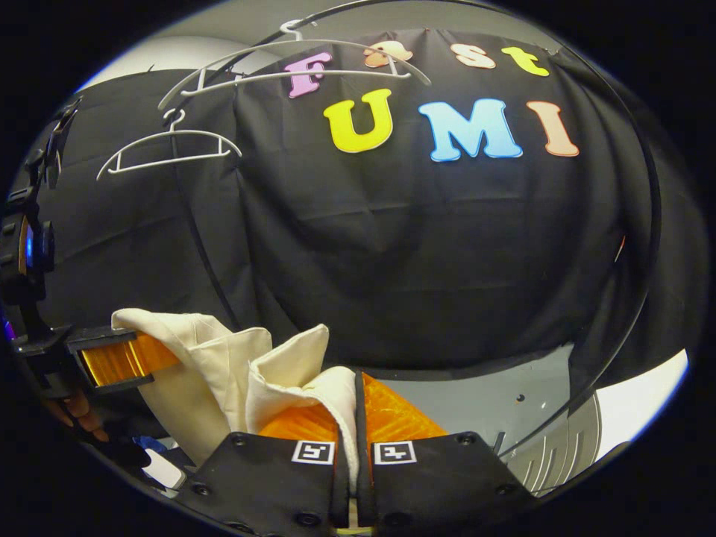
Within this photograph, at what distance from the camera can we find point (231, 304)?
41.94 inches

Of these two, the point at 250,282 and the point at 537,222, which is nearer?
the point at 537,222

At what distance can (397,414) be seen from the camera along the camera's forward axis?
90 mm

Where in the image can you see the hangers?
(171, 148)

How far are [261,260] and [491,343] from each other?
3.861ft

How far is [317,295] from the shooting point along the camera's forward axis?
1.079m

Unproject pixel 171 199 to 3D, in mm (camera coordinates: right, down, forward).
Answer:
(-790, -342, 750)

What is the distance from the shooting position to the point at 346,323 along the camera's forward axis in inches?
43.17

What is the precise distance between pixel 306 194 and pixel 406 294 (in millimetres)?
635

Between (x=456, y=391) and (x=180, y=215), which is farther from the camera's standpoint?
(x=456, y=391)

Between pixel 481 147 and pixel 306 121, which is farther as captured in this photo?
pixel 306 121

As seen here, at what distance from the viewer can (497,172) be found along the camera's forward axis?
690 mm

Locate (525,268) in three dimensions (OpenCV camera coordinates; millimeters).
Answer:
(653, -6, 768)

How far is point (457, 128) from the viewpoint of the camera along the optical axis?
2.256 feet

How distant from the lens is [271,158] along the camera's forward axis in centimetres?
94.8

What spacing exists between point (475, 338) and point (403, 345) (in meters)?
0.347

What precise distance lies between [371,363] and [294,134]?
4.360 ft

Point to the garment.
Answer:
(224, 365)

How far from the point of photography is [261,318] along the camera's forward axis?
1.137m
